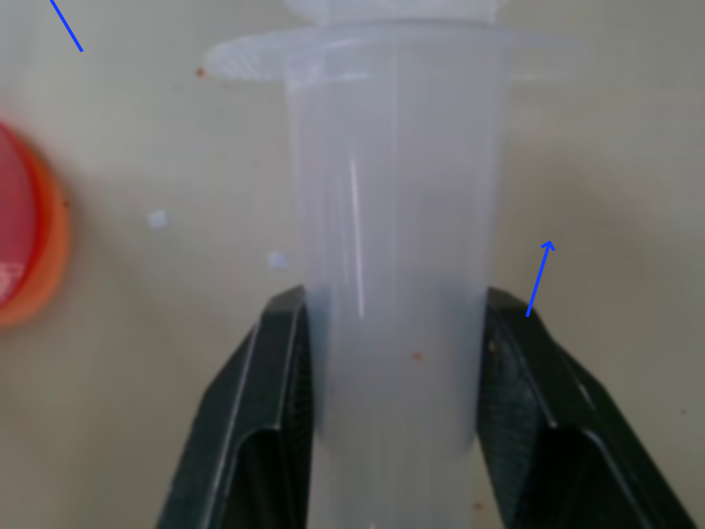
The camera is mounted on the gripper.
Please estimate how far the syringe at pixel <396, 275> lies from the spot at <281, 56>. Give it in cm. 4.7 centimeters
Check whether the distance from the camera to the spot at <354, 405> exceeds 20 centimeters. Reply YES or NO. NO
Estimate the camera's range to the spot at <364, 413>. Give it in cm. 7.8 centimeters
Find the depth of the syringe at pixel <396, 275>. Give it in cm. 7.1 centimeters
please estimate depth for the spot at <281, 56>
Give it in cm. 8.2 centimeters
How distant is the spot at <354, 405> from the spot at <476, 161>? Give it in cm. 4.7 centimeters
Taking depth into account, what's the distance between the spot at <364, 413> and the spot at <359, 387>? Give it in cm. 0.5 centimeters
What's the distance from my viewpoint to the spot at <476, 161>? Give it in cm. 7.3 centimeters
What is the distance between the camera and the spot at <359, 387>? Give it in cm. 7.7 centimeters
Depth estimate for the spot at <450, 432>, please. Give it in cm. 7.8 centimeters
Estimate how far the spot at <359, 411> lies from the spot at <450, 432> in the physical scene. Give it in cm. 1.6 centimeters
